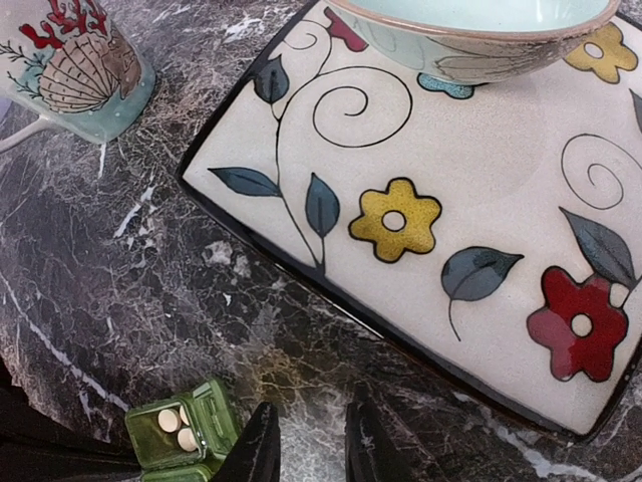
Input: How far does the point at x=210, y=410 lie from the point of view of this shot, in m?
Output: 0.121m
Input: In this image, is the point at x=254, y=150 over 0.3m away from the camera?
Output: No
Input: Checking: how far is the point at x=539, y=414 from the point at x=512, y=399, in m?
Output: 0.012m
